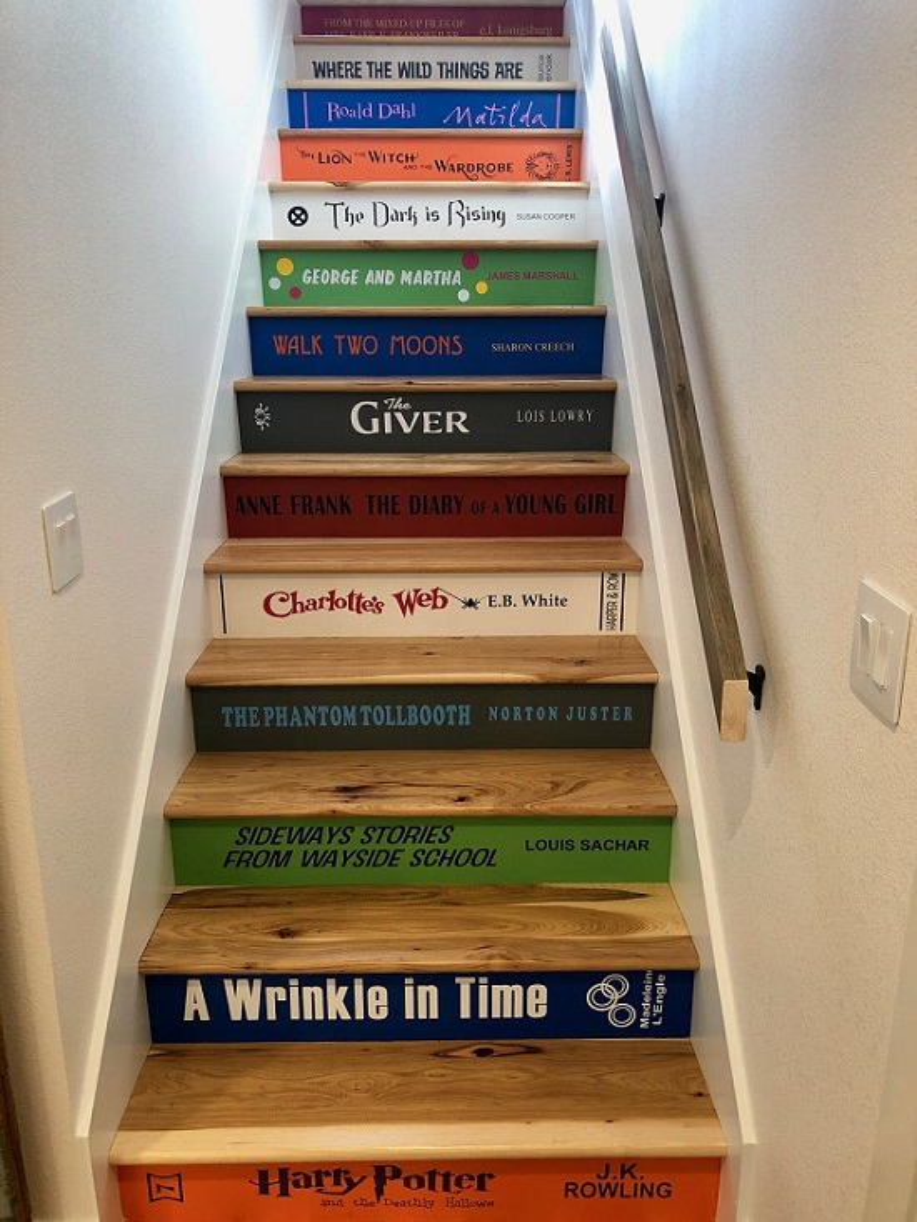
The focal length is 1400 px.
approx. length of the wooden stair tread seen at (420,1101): 0.89 m
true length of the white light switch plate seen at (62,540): 0.13 m
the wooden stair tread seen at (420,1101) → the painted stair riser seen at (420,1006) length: 0.15 m
